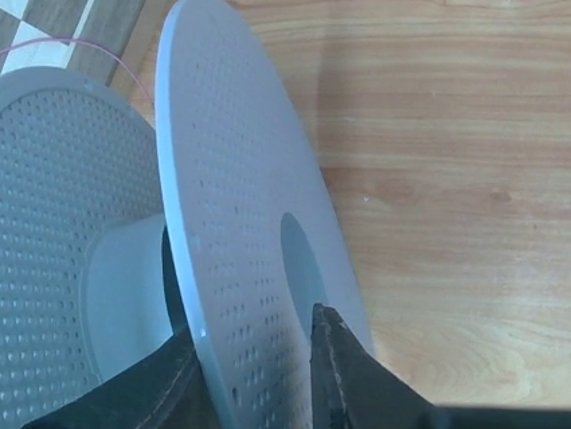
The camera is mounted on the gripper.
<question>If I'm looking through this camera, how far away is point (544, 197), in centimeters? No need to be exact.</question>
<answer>27 cm</answer>
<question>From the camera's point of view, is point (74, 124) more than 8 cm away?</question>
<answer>yes</answer>
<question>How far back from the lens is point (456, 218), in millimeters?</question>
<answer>281 mm</answer>
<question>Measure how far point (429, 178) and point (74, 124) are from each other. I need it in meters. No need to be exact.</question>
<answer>0.17 m</answer>
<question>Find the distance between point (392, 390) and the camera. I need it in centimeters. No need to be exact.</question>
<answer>9 cm</answer>
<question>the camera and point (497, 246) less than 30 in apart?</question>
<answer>yes</answer>
